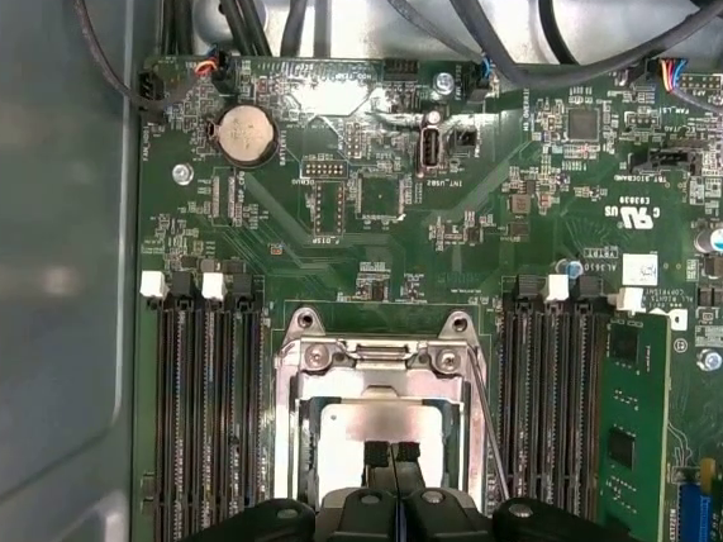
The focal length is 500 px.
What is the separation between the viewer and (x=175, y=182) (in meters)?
0.183

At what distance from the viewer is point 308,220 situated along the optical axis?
0.183 metres

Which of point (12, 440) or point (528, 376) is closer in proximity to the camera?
point (12, 440)

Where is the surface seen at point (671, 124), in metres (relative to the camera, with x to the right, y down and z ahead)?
(0.114, -0.054, 0.183)

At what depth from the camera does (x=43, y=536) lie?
138mm

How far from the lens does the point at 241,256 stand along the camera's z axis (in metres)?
0.183

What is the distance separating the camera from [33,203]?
0.129 metres

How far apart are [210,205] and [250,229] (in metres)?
0.017

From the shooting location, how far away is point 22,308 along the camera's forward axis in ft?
0.414

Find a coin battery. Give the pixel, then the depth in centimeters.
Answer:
(245,132), 17.7 centimeters

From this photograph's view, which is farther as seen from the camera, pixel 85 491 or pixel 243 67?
pixel 243 67

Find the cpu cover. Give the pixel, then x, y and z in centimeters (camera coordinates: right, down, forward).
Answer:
[379, 362], at (0.6, 3.2, 17.7)

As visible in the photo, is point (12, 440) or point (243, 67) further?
point (243, 67)

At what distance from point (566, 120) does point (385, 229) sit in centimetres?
7.8

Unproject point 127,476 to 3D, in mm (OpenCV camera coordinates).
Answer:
(-86, 75, 183)

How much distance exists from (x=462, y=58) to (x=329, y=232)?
3.21 inches

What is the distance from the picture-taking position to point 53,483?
0.463 ft

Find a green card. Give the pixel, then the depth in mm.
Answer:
[626, 431], 162 mm

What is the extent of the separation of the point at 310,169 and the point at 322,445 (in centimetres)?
9.8

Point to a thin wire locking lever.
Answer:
[491,438]

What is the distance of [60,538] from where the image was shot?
0.146 m
